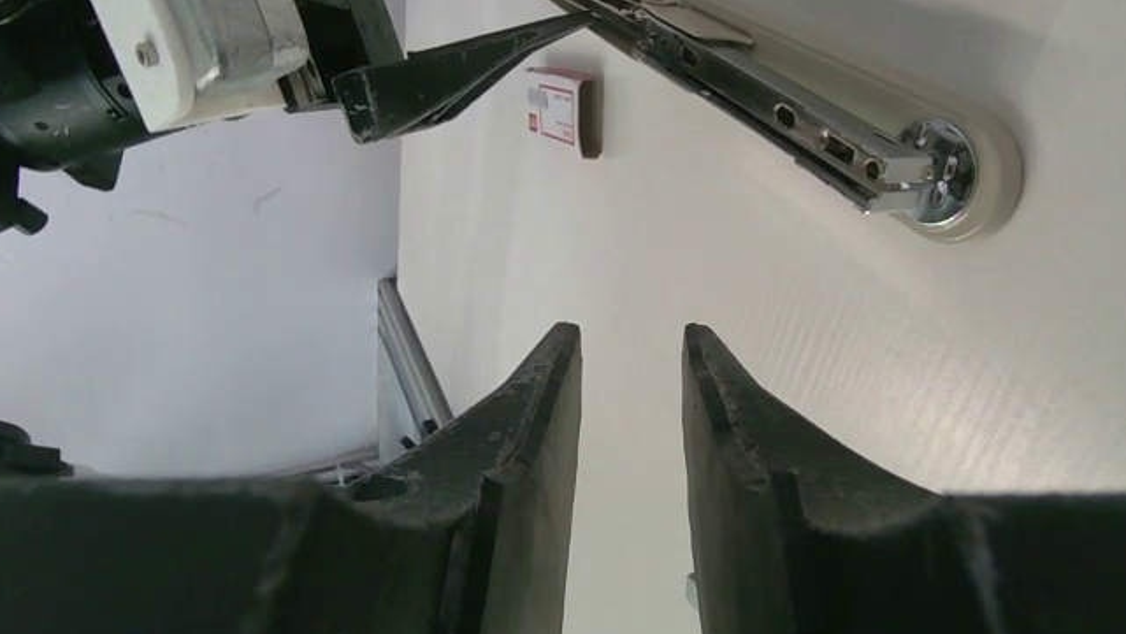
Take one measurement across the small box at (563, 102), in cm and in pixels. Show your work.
Real size ~ 3.6 cm
Endpoints: (563, 68), (565, 142)
Size in pixels = sqrt((565 - 563)**2 + (142 - 68)**2) = 74 px
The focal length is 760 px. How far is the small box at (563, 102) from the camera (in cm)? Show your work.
Distance from the camera = focal length * real size / size in pixels = 760 * 3.6 / 74 = 37.0 cm
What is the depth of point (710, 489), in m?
0.09
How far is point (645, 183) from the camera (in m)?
0.34
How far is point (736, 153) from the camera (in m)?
0.28
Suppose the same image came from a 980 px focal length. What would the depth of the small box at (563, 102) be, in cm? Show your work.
Distance from the camera = focal length * real size / size in pixels = 980 * 3.6 / 74 = 47.7 cm
